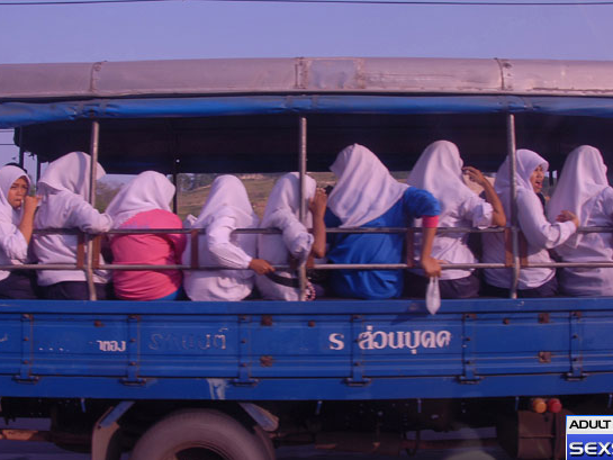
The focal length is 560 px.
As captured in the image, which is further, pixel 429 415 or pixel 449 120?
pixel 449 120

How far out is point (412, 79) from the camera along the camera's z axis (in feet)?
11.3

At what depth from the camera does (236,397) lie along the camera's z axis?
131 inches

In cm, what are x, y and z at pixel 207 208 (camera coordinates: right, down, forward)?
(-63, -14, 358)

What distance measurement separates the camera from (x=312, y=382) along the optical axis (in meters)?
3.30

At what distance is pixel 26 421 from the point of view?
6.13m

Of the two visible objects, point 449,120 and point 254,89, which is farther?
point 449,120

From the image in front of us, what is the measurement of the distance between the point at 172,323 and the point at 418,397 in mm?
1520

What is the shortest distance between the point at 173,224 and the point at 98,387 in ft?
3.57

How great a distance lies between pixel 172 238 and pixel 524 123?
2.91 meters

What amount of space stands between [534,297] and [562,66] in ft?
4.83

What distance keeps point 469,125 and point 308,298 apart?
7.22 feet

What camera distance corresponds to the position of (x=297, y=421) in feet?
12.1

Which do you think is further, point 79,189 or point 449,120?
point 449,120

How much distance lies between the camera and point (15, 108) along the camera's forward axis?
11.4 ft

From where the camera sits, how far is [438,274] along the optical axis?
3.29m

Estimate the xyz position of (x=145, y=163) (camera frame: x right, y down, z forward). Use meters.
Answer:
(-1.55, -0.64, 5.44)

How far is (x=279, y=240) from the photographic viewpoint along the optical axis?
349 cm

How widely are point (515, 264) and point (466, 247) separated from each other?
36cm

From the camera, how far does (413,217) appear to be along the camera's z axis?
349cm

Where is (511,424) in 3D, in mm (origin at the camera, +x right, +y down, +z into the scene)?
(1313, 1248, 3560)
